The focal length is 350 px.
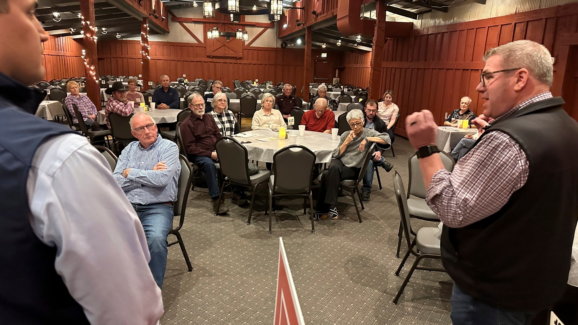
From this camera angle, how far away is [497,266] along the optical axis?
4.18ft

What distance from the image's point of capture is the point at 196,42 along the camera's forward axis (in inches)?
789

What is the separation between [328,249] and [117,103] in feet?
13.2

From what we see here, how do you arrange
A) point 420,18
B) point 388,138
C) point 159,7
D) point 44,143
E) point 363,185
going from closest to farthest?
point 44,143, point 388,138, point 363,185, point 420,18, point 159,7

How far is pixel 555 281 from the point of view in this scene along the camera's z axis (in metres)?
1.30

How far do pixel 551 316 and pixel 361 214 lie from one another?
2.53 m

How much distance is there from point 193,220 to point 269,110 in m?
2.35

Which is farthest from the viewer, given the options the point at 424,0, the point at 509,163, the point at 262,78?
the point at 262,78

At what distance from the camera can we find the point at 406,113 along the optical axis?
9992mm

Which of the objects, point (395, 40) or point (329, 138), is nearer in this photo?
point (329, 138)

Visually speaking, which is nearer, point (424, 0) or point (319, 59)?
point (424, 0)

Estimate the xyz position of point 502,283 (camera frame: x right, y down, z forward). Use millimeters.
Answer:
(773, 438, 1275)

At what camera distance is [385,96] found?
684 cm

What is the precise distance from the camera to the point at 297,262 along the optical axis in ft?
10.1

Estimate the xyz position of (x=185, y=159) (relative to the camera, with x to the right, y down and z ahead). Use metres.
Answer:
(-0.84, -0.02, 2.87)

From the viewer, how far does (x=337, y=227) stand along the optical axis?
12.6 ft

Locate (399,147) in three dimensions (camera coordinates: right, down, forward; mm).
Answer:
(2515, -346, 7992)

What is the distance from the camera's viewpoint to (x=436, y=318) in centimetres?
243

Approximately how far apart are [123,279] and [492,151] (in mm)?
1158

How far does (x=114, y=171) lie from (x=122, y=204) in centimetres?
232

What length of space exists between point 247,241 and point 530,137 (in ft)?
8.88

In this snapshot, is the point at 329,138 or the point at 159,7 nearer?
the point at 329,138

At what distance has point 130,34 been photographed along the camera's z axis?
63.6 feet
